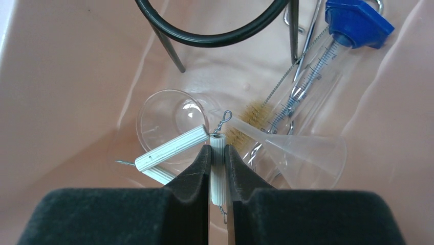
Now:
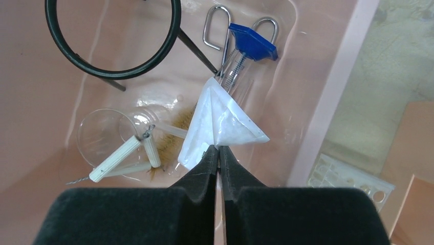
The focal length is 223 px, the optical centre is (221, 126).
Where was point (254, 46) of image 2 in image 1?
[361, 27]
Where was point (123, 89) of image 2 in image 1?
[183, 70]
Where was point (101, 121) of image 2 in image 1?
[155, 103]
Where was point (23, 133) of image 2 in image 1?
[78, 107]
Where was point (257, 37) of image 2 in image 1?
[371, 13]
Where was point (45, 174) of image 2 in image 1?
[94, 155]
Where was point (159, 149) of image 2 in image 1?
hidden
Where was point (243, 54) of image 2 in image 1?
[338, 38]
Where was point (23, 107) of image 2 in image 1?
[81, 76]
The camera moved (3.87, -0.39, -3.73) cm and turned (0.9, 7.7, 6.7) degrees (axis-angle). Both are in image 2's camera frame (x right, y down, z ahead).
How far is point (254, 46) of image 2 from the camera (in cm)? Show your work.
Match in image 1: (361, 27)
Lens distortion: small
Corrected for the turn = (361, 27) rotated by (-0.9, -7.7, -6.7) degrees = (311, 25)
Parallax in x = 311 - 254 = 57 px
Pixels from centre = 311 - 221 = 90 px
Depth = (focal length · move right - pixels from centre · move ahead) / parallax = (223 · 3.87 - 90 · (-3.73)) / 57 = (863.01 - (-335.7)) / 57 = 1198.71 / 57 = 21.0 cm
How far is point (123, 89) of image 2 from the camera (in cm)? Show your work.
Match in image 1: (183, 70)
Lens distortion: small
Corrected for the turn = (183, 70) rotated by (-0.9, -7.7, -6.7) degrees = (145, 79)
Parallax in x = 145 - 123 = 22 px
Pixels from centre = 145 - 221 = -76 px
Depth = (focal length · move right - pixels from centre · move ahead) / parallax = (223 · 3.87 - (-76) · (-3.73)) / 22 = (863.01 - 283.48) / 22 = 579.53 / 22 = 26.3 cm
